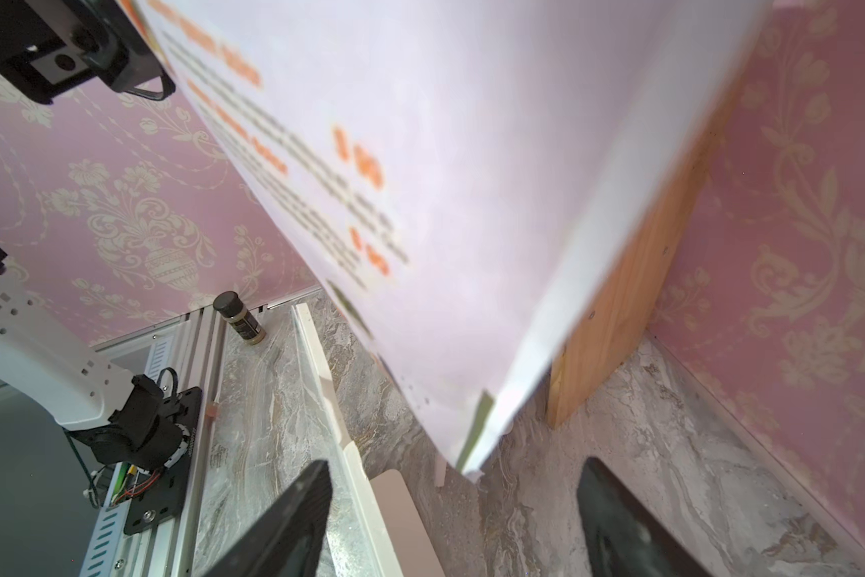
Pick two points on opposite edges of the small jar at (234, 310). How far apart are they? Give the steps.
Actual size ≈ 11.0 cm
Edge pixels: (219, 294), (262, 339)
Size in the image = √((262 − 219)² + (339 − 294)²) = 62 px
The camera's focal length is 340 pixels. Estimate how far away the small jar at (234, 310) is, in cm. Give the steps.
Depth = focal length × actual size / size in the image = 340 × 11.0 / 62 = 60.3 cm
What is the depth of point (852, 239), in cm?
29.3
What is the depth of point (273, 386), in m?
0.596
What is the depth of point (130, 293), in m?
0.691
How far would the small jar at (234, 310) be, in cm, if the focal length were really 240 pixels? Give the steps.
Depth = focal length × actual size / size in the image = 240 × 11.0 / 62 = 42.6 cm
